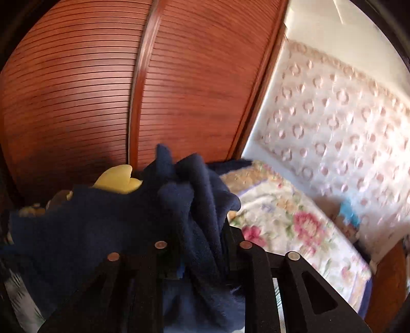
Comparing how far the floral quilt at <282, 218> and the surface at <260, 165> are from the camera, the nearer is the floral quilt at <282, 218>.
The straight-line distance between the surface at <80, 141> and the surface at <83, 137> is 1.0 inches.
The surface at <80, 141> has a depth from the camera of 20.1 inches.
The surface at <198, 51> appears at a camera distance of 21.8 inches.
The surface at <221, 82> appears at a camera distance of 29.2 inches.
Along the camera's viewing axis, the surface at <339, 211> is 39.8 inches out.
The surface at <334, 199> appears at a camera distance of 43.6 inches.
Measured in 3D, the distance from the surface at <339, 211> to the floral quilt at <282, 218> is 33.6 inches.
